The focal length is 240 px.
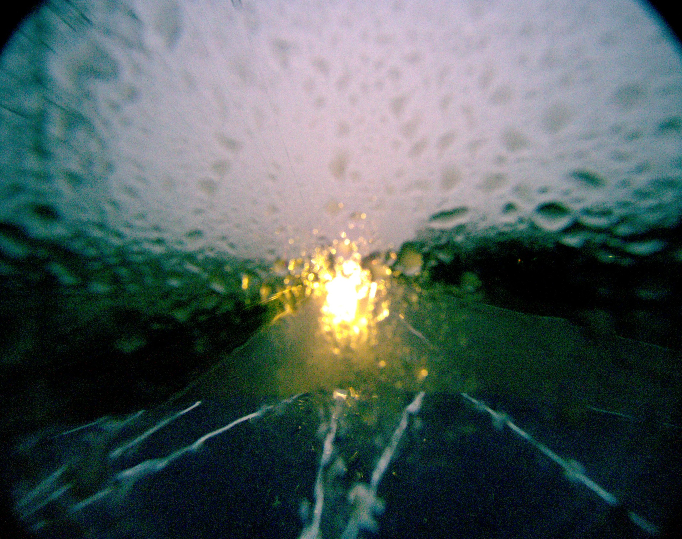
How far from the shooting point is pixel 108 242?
1060 centimetres

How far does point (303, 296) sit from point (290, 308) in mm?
4429

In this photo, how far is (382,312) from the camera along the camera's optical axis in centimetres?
910

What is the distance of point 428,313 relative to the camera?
8753mm

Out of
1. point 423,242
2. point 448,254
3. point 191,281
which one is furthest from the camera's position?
point 423,242

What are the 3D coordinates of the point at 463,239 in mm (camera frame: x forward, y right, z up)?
(27277, 13832, 3685)

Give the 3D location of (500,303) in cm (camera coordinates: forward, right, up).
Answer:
(993, 653, -130)

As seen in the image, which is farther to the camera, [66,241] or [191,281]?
[66,241]

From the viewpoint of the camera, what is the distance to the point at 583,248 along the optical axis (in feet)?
40.1

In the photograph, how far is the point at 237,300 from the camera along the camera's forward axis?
737 centimetres

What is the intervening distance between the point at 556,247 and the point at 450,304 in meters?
7.32

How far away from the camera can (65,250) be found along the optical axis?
10.7 m

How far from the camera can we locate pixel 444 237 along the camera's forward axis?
28.1m

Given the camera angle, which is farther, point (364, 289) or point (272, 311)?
point (364, 289)

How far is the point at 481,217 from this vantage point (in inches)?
988

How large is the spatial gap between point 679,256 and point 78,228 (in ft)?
77.5

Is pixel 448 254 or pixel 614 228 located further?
pixel 448 254

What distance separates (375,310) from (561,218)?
13.1 m

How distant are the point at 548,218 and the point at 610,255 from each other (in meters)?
4.45

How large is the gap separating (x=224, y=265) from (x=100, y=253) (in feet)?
26.8

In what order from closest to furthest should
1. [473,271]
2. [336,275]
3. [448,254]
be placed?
[473,271] → [336,275] → [448,254]

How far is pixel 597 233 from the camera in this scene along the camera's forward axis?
37.3 feet

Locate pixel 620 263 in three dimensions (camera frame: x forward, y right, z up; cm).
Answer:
(1079, 1253, 38)
